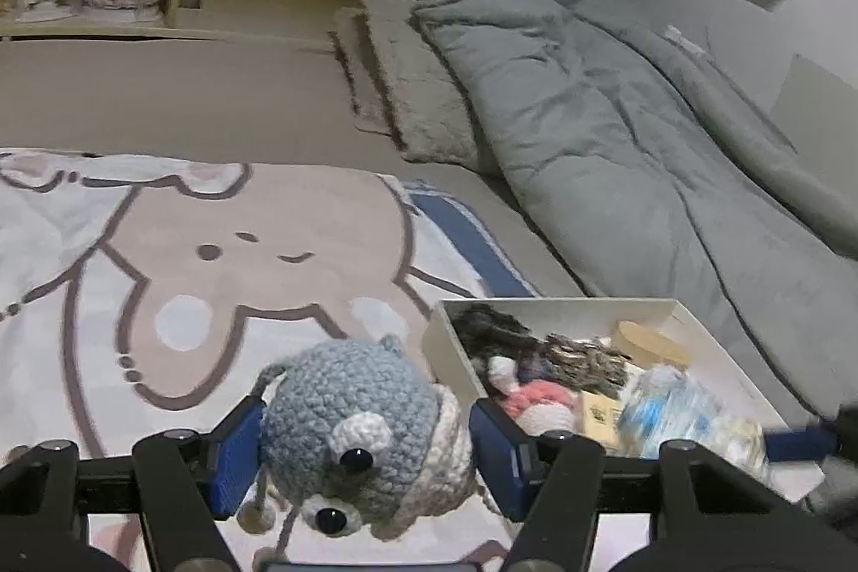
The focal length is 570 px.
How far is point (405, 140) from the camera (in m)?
0.854
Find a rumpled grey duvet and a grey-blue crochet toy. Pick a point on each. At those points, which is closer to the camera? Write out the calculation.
Rumpled grey duvet: pixel (636, 150), depth ≈ 75.0 cm
Grey-blue crochet toy: pixel (348, 407), depth ≈ 12.6 cm
Depths: 12.6 < 75.0
Closer: grey-blue crochet toy
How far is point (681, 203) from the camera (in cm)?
65.5
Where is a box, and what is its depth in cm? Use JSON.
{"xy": [445, 331], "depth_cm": 43.8}
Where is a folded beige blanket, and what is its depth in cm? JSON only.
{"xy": [409, 81], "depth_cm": 88.3}
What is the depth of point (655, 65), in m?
0.865
